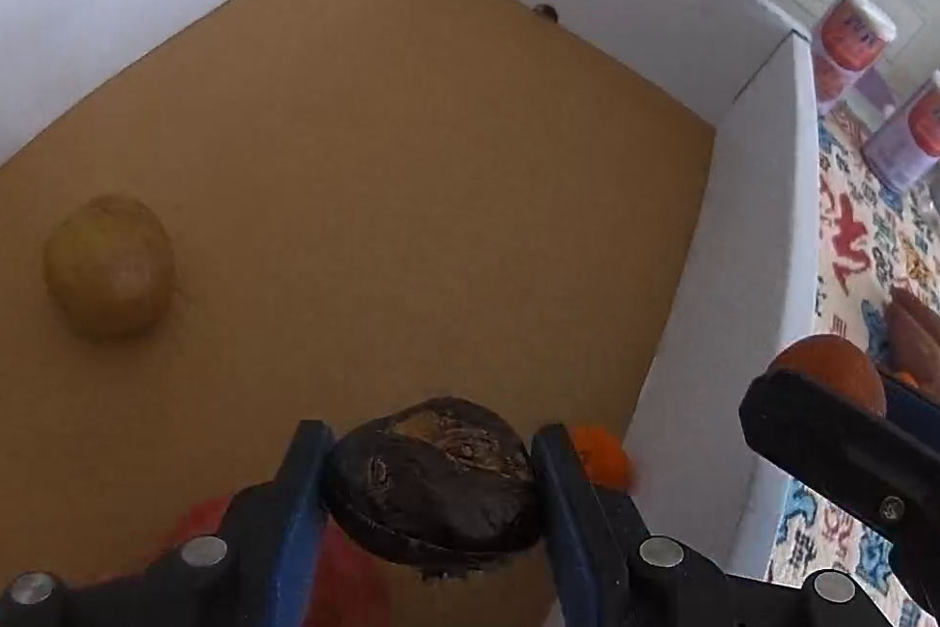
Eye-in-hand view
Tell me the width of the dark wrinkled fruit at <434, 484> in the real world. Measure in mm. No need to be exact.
35 mm
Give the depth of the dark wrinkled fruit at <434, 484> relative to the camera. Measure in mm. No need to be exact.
96 mm
